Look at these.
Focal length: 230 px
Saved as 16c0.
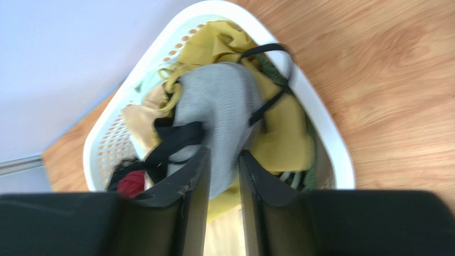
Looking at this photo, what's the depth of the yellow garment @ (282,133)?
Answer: 7 inches
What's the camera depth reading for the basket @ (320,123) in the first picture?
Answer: 6 inches
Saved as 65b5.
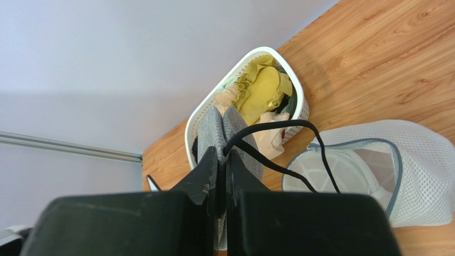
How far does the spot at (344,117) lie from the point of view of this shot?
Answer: 18 inches
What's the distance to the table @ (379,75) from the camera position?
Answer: 17 inches
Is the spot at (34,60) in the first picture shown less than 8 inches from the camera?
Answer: nope
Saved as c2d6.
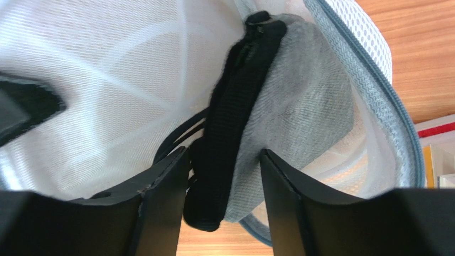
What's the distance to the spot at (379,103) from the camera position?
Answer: 5 inches
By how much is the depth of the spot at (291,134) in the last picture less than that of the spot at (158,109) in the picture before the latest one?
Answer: 25 inches
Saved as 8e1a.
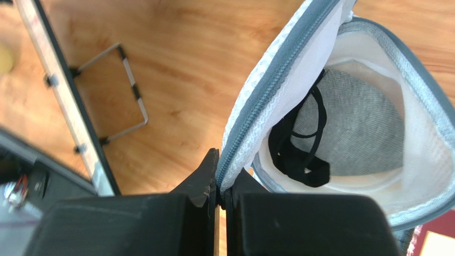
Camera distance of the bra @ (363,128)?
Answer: 11 inches
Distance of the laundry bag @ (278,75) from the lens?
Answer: 3 inches
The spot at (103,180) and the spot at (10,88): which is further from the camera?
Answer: the spot at (10,88)
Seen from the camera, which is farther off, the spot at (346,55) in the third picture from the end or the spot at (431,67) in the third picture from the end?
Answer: the spot at (346,55) in the third picture from the end
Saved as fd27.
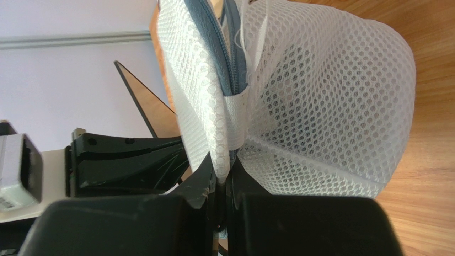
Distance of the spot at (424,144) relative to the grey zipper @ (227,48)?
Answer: 9 inches
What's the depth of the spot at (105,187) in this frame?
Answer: 8 inches
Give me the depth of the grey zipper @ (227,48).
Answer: 4 inches
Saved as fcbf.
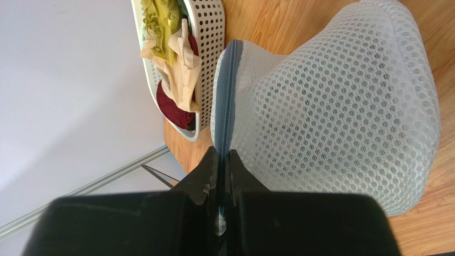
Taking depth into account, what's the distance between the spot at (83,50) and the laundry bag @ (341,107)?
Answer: 24 inches
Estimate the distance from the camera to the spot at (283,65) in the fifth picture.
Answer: 5 inches
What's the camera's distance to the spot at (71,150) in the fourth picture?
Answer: 19 inches
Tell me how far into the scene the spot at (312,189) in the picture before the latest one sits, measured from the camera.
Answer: 6 inches
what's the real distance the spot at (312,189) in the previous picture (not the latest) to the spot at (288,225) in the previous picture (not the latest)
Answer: 5 inches
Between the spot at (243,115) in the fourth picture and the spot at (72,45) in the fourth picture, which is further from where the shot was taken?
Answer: the spot at (72,45) in the fourth picture
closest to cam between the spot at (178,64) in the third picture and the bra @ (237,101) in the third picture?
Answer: the bra @ (237,101) in the third picture
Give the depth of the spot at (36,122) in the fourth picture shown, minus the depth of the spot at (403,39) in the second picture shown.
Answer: 4 inches
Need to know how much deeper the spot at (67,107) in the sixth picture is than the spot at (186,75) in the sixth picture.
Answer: 11 inches
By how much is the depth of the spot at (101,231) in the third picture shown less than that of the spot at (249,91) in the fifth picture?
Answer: 2 inches
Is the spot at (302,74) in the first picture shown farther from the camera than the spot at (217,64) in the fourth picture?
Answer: nope
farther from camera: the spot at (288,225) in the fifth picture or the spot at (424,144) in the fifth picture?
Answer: the spot at (424,144) in the fifth picture
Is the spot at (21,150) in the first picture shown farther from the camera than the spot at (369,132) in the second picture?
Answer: yep
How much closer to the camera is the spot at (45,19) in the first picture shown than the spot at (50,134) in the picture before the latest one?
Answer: 22 inches
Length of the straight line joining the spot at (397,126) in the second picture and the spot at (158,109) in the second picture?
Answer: 27 inches
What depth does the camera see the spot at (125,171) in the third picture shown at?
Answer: 9 inches
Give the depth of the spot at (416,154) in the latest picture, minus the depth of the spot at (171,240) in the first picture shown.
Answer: 4 inches
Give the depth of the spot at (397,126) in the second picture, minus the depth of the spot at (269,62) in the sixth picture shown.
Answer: 6 inches
